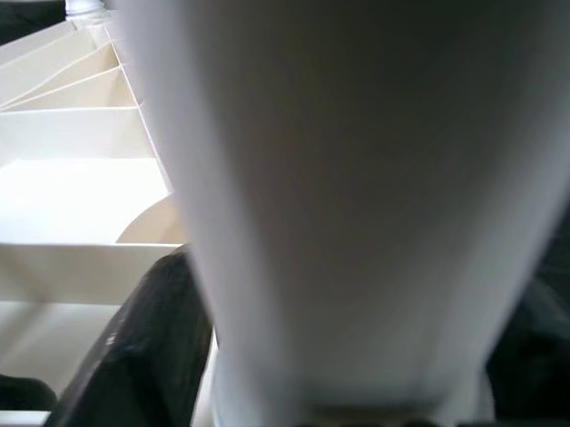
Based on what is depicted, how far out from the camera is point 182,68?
0.044 meters

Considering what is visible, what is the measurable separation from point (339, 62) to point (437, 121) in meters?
0.014

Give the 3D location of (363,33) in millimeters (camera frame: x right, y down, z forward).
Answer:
(8, -19, 39)

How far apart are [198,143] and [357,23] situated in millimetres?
24

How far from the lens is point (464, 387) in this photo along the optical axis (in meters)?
0.065

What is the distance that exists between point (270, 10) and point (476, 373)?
6.7cm

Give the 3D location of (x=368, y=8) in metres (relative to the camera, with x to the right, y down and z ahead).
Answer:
(0.009, -0.021, 0.038)

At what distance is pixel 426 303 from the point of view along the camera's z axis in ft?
0.189

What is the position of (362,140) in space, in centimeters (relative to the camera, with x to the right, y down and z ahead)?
(0.9, -0.9, 4.4)

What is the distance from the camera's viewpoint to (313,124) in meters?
0.044

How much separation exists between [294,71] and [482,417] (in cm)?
6.7

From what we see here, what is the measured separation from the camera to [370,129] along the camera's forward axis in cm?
4.4

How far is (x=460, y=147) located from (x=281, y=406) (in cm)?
5.0

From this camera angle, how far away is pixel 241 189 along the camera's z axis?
49 millimetres

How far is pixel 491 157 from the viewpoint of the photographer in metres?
0.046

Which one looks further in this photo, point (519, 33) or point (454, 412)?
point (454, 412)

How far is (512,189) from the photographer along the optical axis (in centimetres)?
4.9

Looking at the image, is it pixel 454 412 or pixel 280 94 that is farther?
pixel 454 412

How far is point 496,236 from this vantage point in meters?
0.052

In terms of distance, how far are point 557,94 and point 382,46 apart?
0.022 meters
